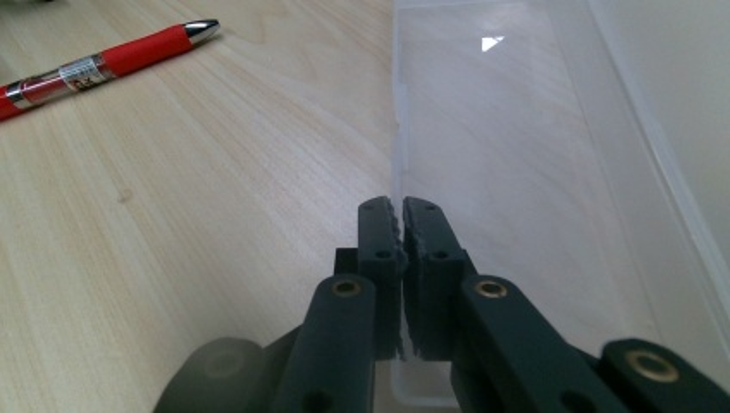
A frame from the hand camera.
Prompt: I want to know how far the surface at (148, 320) is from the camera.
(1) 3 inches
(2) 4 inches
Response: 2

Prompt: I want to know how far the surface at (703, 55) is from the camera.
(1) 10 inches
(2) 6 inches
Response: 2

Prompt: I want to know how far the surface at (364, 236) is from the camera.
(1) 14 inches
(2) 7 inches
(3) 3 inches
Response: 3

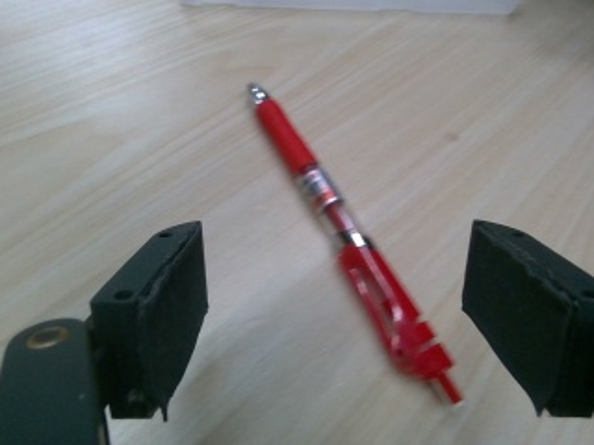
Prompt: I want to know how far the surface at (394, 149) is from the camera.
(1) 3 inches
(2) 7 inches
(3) 11 inches
(4) 5 inches
Response: 2

Prompt: I want to know how far the surface at (242, 26) is from the camera.
(1) 4 inches
(2) 12 inches
(3) 6 inches
(4) 8 inches
Response: 4

Prompt: I want to know how far the surface at (426, 38) is from the camera.
(1) 5 inches
(2) 17 inches
(3) 3 inches
(4) 9 inches
Response: 4

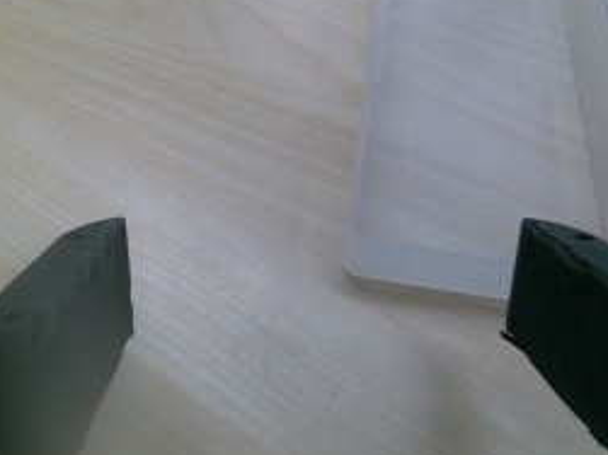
Prompt: I want to know how far the surface at (337, 129) is from the camera.
(1) 12 inches
(2) 38 inches
(3) 6 inches
(4) 21 inches
Response: 3

Prompt: I want to know how far the surface at (553, 407) is from the camera.
(1) 5 inches
(2) 3 inches
Response: 1

Prompt: I want to know how far the surface at (185, 124) is from the camera.
(1) 20 inches
(2) 6 inches
(3) 11 inches
(4) 4 inches
Response: 2

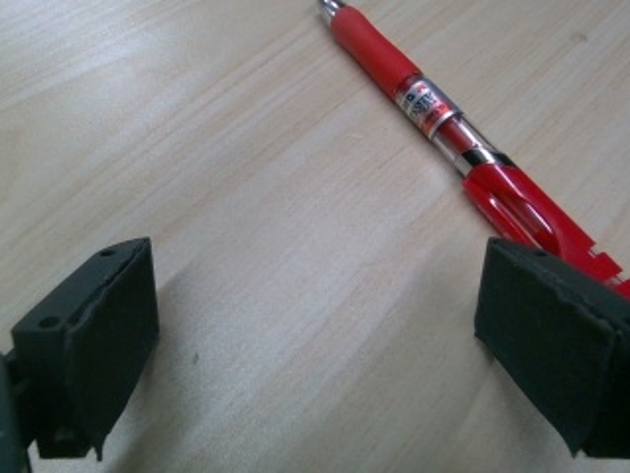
Prompt: I want to know how far the surface at (483, 324) is from the camera.
(1) 2 inches
(2) 4 inches
Response: 2

Prompt: I want to know how far the surface at (540, 243) is from the camera. Give it in inches. Roughly is fine.
Response: 4 inches

Prompt: I want to know how far the surface at (237, 245) is from the camera. Give it in inches. Roughly is fine.
Response: 4 inches

